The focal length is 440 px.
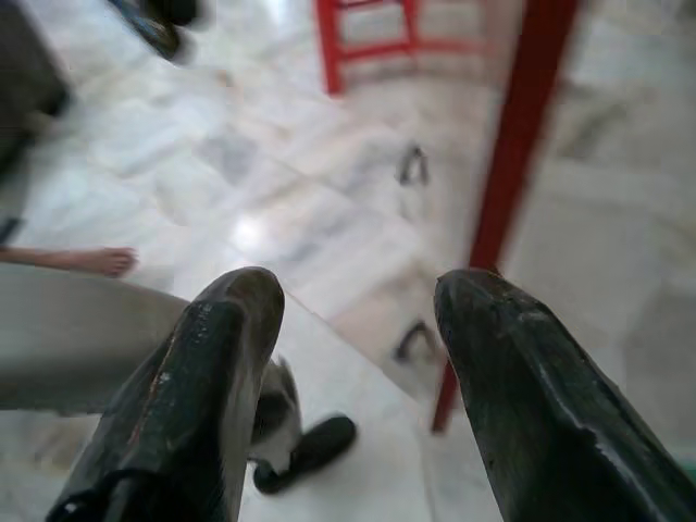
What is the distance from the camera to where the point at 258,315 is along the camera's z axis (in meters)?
0.084

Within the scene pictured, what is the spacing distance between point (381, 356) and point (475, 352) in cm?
77.8

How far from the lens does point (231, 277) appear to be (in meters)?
0.090

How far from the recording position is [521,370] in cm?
6.5

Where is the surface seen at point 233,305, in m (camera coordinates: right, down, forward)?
(-0.020, 0.008, 0.075)

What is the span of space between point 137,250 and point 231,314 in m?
1.156

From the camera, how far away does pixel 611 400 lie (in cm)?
5.8

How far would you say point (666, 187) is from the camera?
37.05 inches

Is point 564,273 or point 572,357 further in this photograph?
point 564,273

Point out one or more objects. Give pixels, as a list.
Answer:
- red stool (382, 44)

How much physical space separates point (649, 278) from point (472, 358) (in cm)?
97.0

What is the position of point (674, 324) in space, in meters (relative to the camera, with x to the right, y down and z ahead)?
(0.627, 0.131, 0.825)

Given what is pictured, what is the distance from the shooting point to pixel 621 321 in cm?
84.1

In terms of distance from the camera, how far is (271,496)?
746mm

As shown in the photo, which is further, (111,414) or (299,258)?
(299,258)

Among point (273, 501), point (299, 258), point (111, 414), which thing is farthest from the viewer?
point (299, 258)

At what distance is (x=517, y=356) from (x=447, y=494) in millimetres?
731

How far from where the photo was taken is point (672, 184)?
94.2 cm
